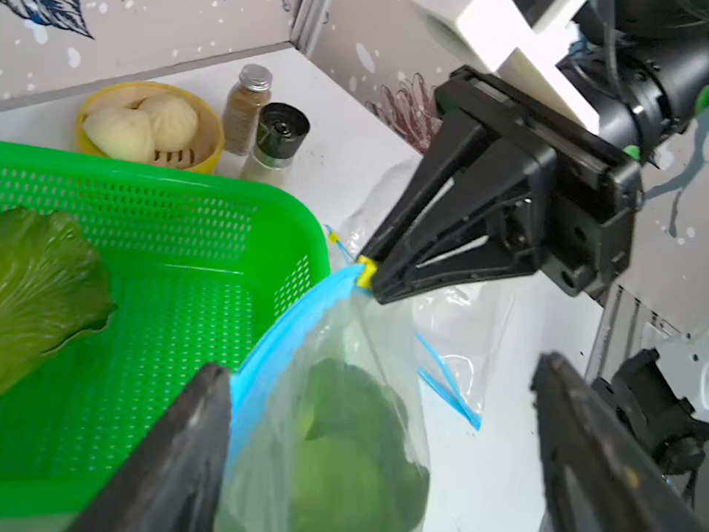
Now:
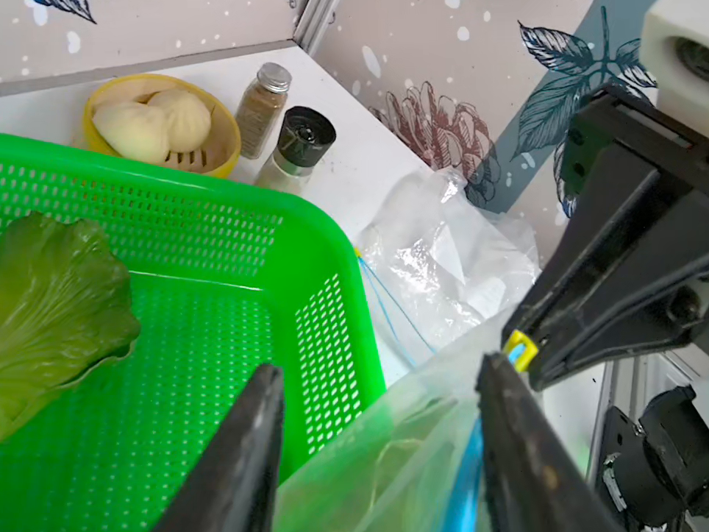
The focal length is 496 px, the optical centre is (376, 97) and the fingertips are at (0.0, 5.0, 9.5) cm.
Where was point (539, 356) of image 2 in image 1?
[376, 274]
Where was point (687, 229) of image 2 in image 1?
[491, 168]
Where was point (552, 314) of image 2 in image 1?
[396, 244]
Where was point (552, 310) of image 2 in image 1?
[396, 241]
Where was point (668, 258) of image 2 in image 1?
[475, 191]
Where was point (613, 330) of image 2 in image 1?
[458, 257]
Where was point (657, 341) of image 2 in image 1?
[499, 267]
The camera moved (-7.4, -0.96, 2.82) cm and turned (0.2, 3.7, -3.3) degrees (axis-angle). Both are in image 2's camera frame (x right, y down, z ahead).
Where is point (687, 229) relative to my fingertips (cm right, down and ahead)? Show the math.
Same point in image 1: (491, 168)
Lens distortion: small
Corrected for the turn = (491, 168) rotated by (-0.2, -3.7, 3.3) degrees = (454, 174)
Shift in x = 454 - 687 = -233 px
Pixels from centre = 454 - 376 = 78 px
Depth = (focal length × move right - pixels from centre × move ahead) / shift = (496 × (-7.4) - 78 × 2.82) / (-233) = (-3670.4 - 219.96) / (-233) = -3890.36 / (-233) = 16.7 cm
Right of the camera ≈ 10.5 cm
Down from the camera ≈ 4.2 cm
Offset = (right, down, depth) - fingertips = (10.5, 4.2, 16.7) - (0.0, 5.0, 9.5) = (10.5, -0.8, 7.2) cm
Between the fingers? no
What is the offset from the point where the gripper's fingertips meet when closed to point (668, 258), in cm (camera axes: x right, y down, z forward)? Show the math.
Same point in image 1: (475, 191)
Lens distortion: small
Corrected for the turn = (475, 191) rotated by (-0.2, -3.7, 3.3) degrees = (437, 196)
Shift in x = 437 - 668 = -231 px
Pixels from centre = 437 - 376 = 61 px
Depth = (focal length × move right - pixels from centre × move ahead) / shift = (496 × (-7.4) - 61 × 2.82) / (-231) = (-3670.4 - 172.02) / (-231) = -3842.42 / (-231) = 16.6 cm
Right of the camera ≈ 9.8 cm
Down from the camera ≈ 5.1 cm
Offset = (right, down, depth) - fingertips = (9.8, 5.1, 16.6) - (0.0, 5.0, 9.5) = (9.8, 0.1, 7.1) cm
Between the fingers? no
